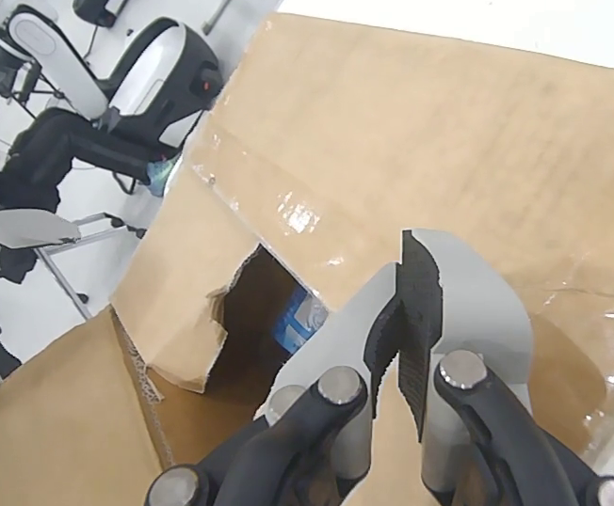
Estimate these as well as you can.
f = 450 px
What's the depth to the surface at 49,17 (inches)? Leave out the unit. 79.4
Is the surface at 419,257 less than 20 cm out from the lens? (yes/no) Yes.
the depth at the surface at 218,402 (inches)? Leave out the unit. 12.0
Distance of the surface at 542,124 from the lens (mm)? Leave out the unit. 129
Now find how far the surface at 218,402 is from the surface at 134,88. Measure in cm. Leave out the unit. 211.3
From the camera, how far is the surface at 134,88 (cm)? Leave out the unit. 213.9
